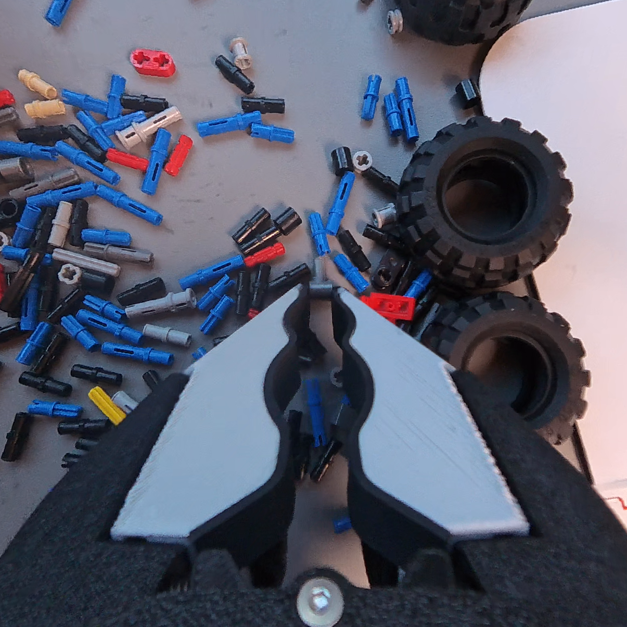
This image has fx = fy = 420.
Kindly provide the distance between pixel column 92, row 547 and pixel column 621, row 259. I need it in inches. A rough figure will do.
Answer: Approximately 7 inches
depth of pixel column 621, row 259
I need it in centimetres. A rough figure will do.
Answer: Approximately 15 centimetres
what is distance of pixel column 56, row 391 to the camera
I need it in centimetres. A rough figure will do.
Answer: Approximately 15 centimetres
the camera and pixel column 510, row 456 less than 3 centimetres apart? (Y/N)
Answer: N
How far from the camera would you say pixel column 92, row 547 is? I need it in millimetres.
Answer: Approximately 60 millimetres
